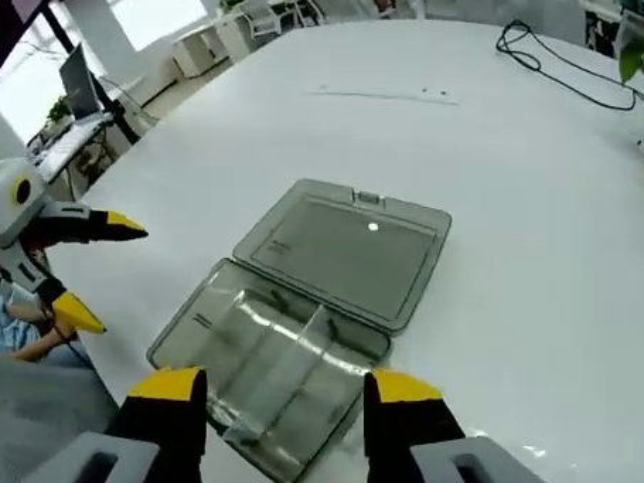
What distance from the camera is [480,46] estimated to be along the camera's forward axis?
0.526m

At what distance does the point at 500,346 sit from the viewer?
0.188 meters

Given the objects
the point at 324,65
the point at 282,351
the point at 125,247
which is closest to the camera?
the point at 282,351

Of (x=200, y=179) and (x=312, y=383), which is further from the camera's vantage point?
(x=200, y=179)

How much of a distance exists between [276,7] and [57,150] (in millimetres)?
3067

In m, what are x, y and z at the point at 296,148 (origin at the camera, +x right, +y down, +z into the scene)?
(-0.034, -0.132, 0.409)

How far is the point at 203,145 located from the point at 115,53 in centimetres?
481.0

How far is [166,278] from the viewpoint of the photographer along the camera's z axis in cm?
31.7

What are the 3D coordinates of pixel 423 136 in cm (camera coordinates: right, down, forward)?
(13.5, -13.4, 35.6)

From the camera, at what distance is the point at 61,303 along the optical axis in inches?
6.56

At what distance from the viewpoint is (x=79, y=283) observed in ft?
1.182

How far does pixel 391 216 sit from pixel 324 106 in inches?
11.63

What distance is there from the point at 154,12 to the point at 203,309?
5.550m

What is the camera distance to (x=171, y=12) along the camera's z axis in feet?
11.455

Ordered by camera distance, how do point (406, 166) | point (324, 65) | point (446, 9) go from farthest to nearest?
point (446, 9) > point (324, 65) > point (406, 166)

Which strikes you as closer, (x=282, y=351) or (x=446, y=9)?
(x=282, y=351)

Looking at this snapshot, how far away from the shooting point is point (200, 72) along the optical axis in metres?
3.855

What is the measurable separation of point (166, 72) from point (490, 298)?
17.734 feet

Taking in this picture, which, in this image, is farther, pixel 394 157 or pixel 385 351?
pixel 394 157

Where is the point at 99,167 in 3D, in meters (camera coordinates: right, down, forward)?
(-2.351, -0.803, 2.488)

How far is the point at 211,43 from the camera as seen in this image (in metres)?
3.721

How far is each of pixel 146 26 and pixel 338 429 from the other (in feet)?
18.225

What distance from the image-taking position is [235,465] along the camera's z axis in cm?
17.5
